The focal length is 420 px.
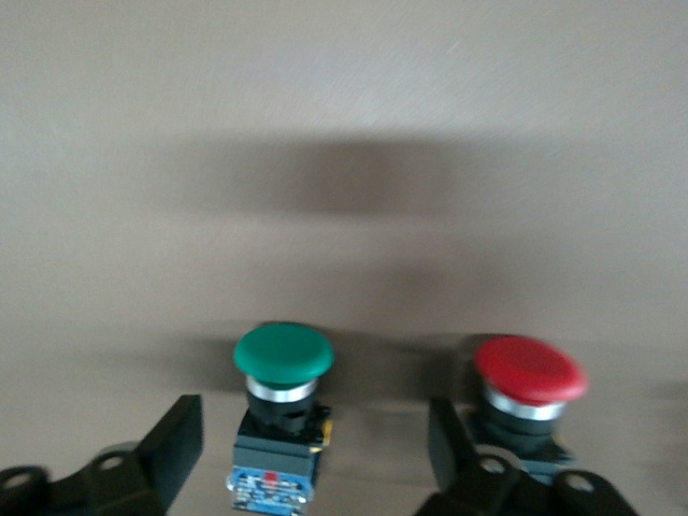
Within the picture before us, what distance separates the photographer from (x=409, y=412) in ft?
0.638

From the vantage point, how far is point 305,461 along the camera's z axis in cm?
17.5

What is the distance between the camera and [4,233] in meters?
0.188

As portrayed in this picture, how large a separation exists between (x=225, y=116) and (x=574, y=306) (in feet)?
0.541

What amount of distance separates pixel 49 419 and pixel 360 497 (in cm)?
16.5

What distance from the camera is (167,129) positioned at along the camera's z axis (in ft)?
0.558

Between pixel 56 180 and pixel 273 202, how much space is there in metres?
0.097

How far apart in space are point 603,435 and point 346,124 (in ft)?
0.592

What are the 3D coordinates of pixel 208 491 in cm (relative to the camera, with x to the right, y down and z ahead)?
(-7.3, 12.2, 21.7)

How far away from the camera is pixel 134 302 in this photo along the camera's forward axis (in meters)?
0.192

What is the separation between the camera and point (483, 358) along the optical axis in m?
0.166

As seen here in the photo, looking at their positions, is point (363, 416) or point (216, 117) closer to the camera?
point (216, 117)

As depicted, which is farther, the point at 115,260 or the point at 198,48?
the point at 115,260

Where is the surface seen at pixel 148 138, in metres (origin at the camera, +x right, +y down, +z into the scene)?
(-0.082, -0.050, 0.172)

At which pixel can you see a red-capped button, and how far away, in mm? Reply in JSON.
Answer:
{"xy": [529, 392], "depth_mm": 154}

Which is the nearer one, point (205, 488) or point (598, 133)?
point (598, 133)

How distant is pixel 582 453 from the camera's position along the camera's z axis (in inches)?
7.56

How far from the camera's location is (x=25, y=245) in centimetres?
18.9
